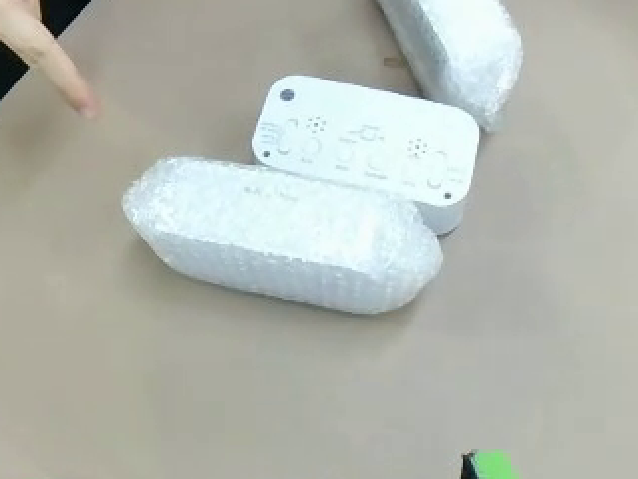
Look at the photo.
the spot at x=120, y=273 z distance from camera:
0.46 m.
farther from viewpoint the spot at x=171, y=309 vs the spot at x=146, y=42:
The spot at x=146, y=42.
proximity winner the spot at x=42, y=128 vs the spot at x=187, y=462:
The spot at x=187, y=462.
